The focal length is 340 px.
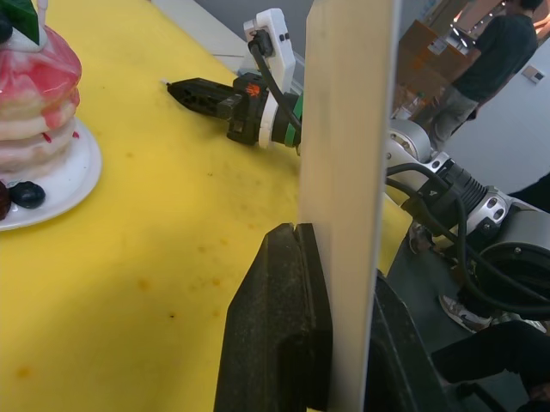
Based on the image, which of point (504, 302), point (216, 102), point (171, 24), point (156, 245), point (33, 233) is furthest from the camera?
point (171, 24)

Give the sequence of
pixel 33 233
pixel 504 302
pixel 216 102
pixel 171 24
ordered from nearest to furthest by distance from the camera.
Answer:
pixel 33 233 → pixel 504 302 → pixel 216 102 → pixel 171 24

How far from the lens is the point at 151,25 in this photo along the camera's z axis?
435 millimetres

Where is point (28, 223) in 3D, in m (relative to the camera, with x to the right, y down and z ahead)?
(-0.117, 0.008, 0.159)

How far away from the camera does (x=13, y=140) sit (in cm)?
15.2

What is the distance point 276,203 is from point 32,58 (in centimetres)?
19.2

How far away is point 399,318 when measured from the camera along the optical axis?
0.210 ft

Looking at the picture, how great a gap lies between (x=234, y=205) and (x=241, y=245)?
3.9 cm

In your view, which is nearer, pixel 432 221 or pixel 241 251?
pixel 241 251

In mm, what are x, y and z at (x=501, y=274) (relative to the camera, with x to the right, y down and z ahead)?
(166, 50, 246)

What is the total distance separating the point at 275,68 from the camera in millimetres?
283

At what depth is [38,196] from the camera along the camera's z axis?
0.163 meters

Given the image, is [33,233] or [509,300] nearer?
[33,233]

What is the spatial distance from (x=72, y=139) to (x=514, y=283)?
31.0cm

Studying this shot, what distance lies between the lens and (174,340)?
0.535ft

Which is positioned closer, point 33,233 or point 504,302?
point 33,233

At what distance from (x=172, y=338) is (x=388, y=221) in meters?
0.287

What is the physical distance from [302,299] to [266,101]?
0.258m

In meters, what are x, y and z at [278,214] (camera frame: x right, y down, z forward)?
(0.002, 0.006, 0.284)

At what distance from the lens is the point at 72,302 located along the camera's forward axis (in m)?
0.151

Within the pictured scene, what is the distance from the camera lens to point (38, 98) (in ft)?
0.483

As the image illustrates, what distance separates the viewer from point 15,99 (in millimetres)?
139

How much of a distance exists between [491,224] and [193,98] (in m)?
0.278
